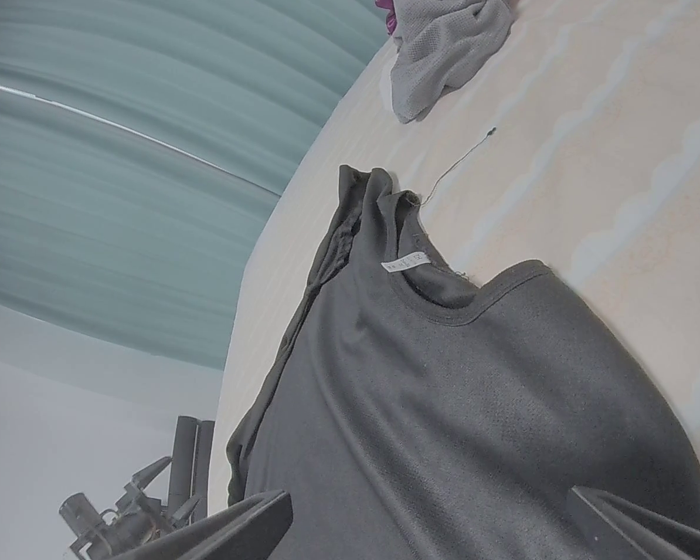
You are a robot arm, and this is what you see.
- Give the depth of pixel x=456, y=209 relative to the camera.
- 0.220 m
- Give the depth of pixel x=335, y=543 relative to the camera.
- 0.183 m
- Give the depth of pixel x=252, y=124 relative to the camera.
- 1.470 m
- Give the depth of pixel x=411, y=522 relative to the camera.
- 0.128 m
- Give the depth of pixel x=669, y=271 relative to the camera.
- 0.079 m
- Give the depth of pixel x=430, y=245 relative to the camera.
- 0.227 m
